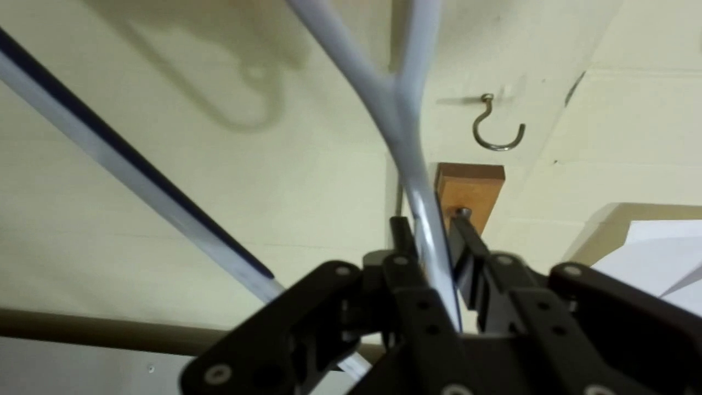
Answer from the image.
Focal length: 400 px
nearer the camera? the point at (627, 280) or the point at (570, 265)
Answer in a sentence.
It looks like the point at (570, 265) is nearer.
How far is the point at (680, 187) from me, looking through this camera? Measure in centimetres. Answer in a sentence.
The camera is 31.2 cm from the point at (680, 187).
Which would the camera see as farther away: the point at (270, 162) or the point at (644, 275)? Answer in a sentence.
It's the point at (644, 275).
If you measured from the camera, would the point at (235, 52) or the point at (287, 193) be closer? Answer in a sentence.
The point at (235, 52) is closest.
